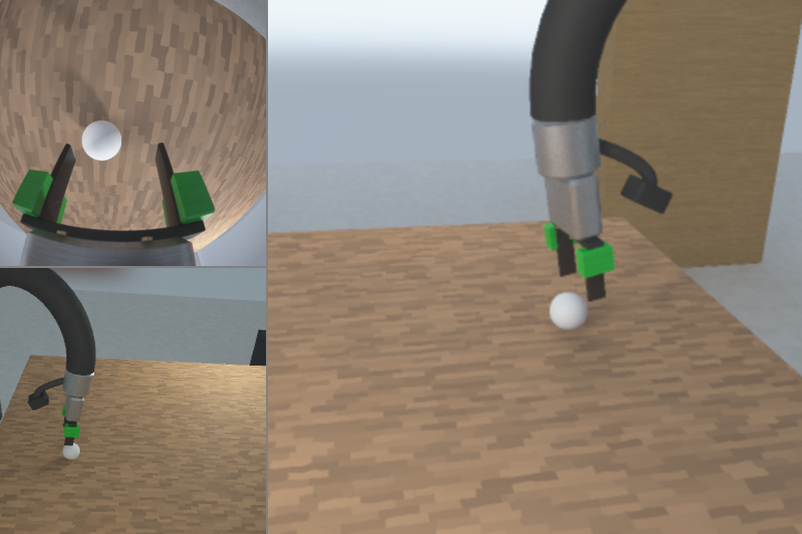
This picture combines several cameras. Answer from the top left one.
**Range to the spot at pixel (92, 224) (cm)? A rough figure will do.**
24cm

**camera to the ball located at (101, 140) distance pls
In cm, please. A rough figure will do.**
11cm

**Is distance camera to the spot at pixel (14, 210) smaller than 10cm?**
no

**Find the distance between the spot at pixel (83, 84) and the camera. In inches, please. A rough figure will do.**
5in

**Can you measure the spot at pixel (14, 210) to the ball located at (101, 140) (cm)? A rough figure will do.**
42cm

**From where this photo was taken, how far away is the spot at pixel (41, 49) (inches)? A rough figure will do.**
4in

